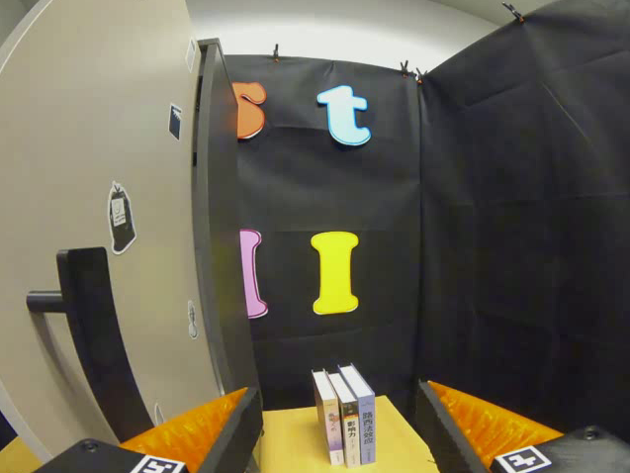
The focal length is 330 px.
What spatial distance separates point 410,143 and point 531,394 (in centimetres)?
99.4

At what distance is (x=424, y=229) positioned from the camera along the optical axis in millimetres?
1071

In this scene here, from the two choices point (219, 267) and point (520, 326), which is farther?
point (520, 326)

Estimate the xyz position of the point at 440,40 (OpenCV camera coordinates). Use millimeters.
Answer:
(596, -1109, 1186)

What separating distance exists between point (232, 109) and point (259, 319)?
27.00 inches

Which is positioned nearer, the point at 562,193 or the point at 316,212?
the point at 562,193

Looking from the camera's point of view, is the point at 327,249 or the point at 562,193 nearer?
the point at 562,193

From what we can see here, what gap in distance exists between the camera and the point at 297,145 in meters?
0.981

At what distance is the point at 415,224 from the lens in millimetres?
1070

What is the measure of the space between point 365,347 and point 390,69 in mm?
1211

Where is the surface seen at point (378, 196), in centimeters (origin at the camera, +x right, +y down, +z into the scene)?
(21.2, -15.4, 104.2)

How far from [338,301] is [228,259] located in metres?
0.584

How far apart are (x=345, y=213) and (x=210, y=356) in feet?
2.415

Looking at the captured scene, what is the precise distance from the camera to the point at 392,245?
1.049 metres

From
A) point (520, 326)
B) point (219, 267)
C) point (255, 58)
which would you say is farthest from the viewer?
point (255, 58)

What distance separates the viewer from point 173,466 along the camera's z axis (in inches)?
2.47

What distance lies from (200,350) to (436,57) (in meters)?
1.538

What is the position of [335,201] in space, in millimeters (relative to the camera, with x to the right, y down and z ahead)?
(66, -128, 1008)

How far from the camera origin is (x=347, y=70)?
3.419ft

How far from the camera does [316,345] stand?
984 millimetres

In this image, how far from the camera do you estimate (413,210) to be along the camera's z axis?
3.506 feet

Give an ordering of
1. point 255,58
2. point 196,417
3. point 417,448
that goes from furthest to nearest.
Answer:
1. point 255,58
2. point 417,448
3. point 196,417

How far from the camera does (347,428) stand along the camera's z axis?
491 mm
